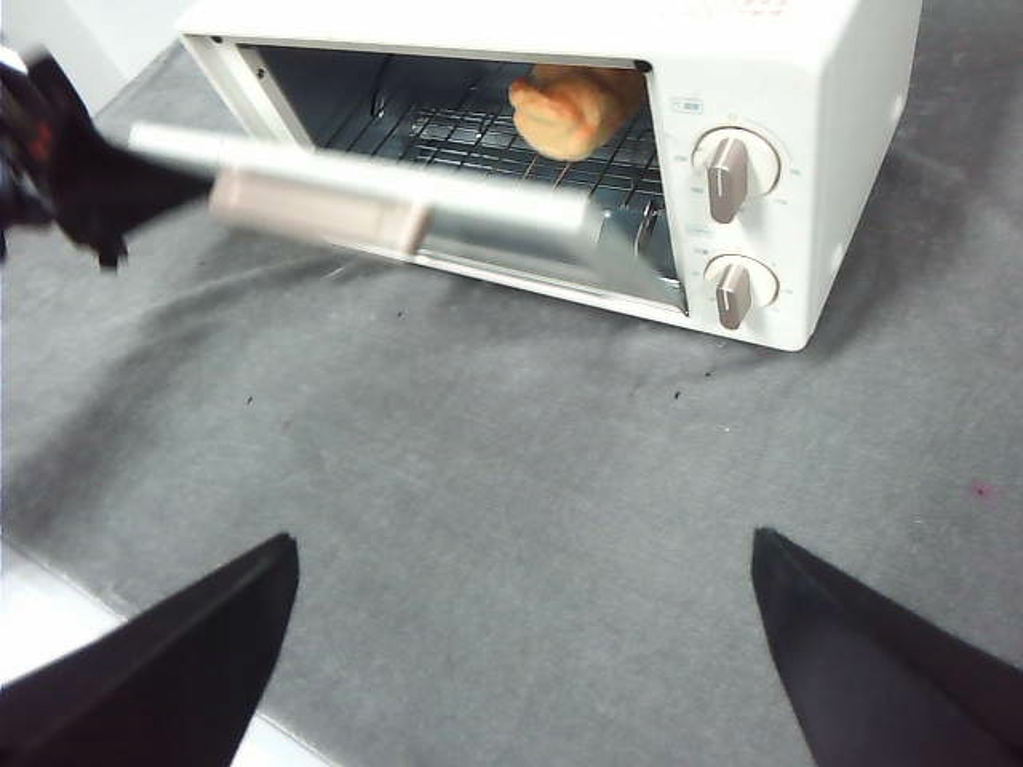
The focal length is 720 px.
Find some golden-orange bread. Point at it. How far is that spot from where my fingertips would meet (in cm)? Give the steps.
Where the fingertips would meet: at (530, 554), depth ≈ 12.3 cm
Golden-orange bread: at (569, 107), depth ≈ 38.5 cm
Ahead = object depth − fingertip depth = 38.5 − 12.3 = 26.2 cm
Right of the fingertips ≈ 2.3 cm
Down from the fingertips ≈ -17.6 cm
Straight-line distance = √(ahead² + right² + down²) = √(26.2² + 2.3² + (-17.6)²) = 31.6 cm
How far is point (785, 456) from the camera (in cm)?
38.5
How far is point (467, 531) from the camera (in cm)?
41.2
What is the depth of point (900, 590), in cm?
33.5
